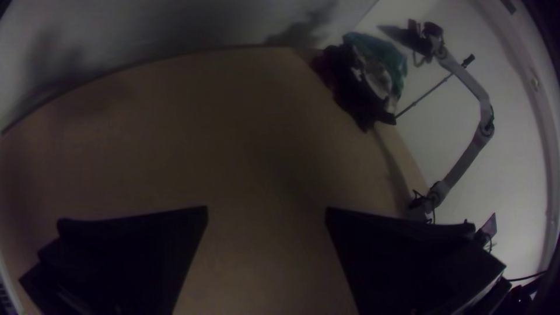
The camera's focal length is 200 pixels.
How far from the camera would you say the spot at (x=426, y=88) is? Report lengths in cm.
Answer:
96.5 centimeters
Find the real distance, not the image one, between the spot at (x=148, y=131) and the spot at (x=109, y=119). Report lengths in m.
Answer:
0.082 meters
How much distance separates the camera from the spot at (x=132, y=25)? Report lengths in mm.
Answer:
316 millimeters
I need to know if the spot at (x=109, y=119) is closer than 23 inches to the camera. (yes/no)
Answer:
yes
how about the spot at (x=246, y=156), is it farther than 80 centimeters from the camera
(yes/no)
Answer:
no
